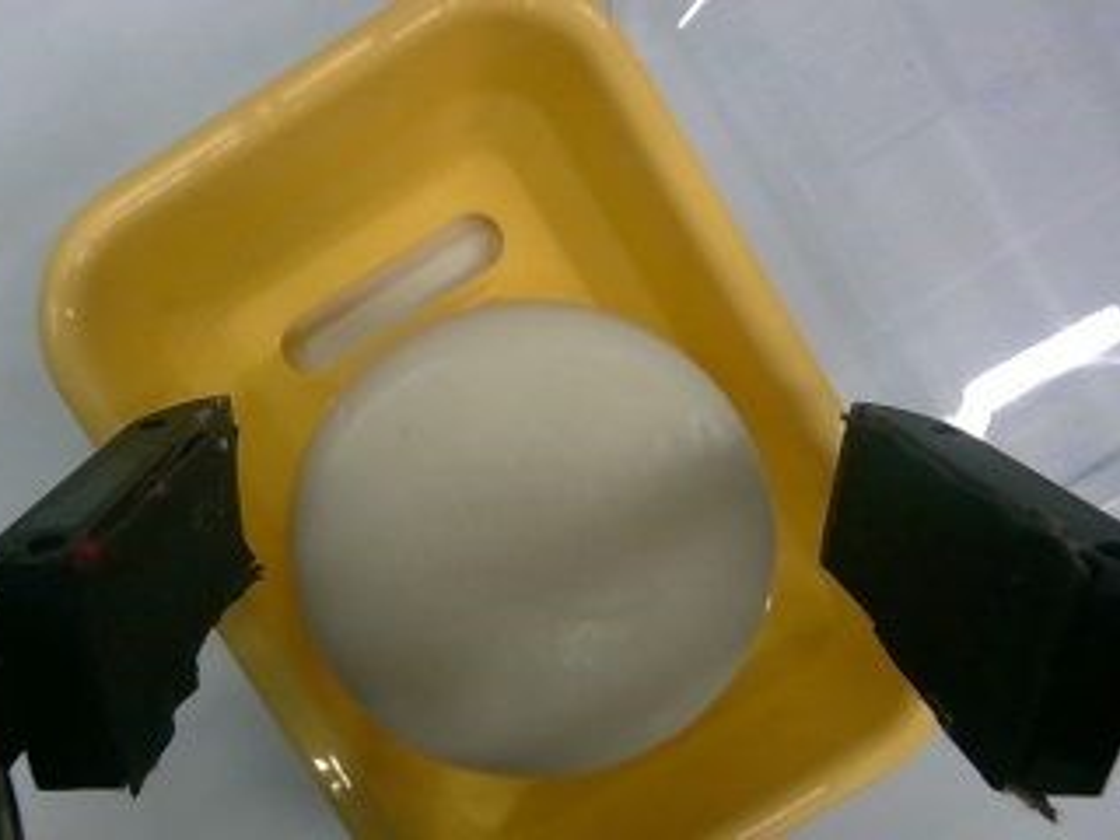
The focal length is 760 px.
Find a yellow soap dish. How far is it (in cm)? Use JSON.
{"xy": [250, 225], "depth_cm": 11.8}
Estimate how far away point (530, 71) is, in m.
0.11
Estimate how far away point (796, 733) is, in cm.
11.6
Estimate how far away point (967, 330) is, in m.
0.14
